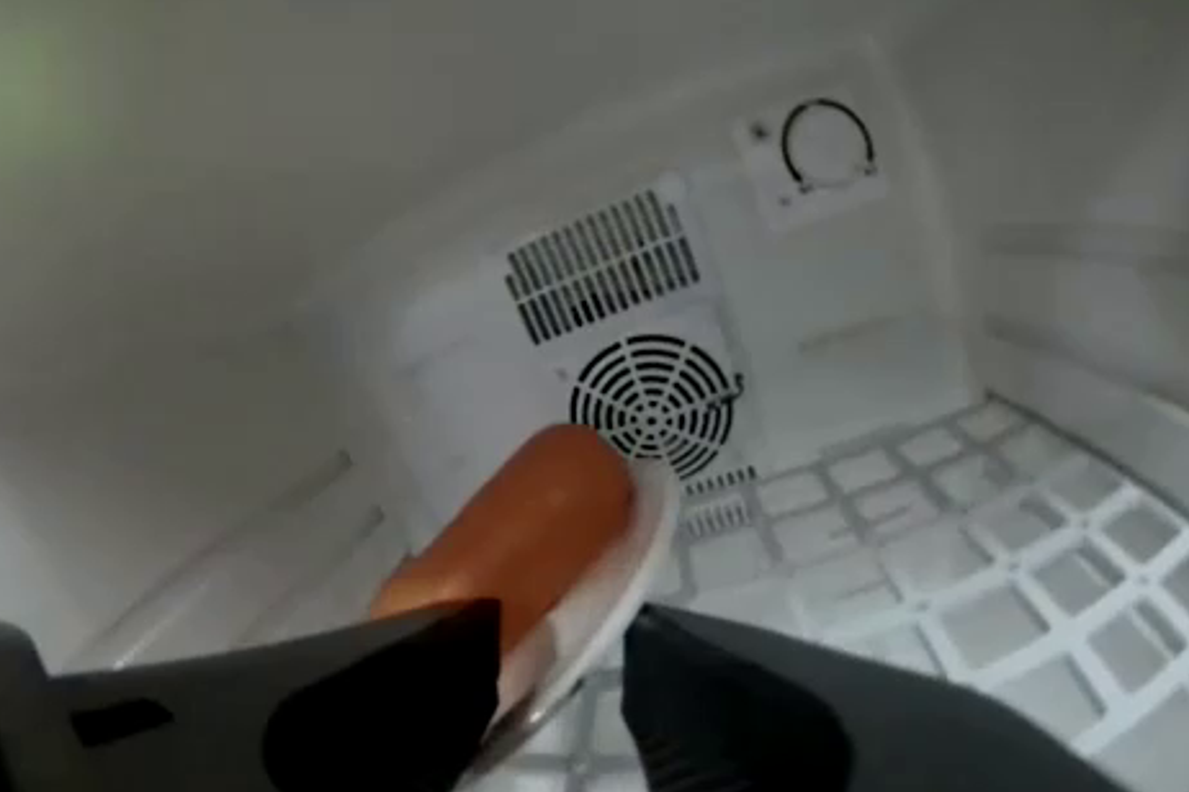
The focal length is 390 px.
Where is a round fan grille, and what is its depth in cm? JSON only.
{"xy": [654, 402], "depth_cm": 20.9}
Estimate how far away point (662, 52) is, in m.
0.15
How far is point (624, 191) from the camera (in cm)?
18.7
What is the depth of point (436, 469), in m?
0.24
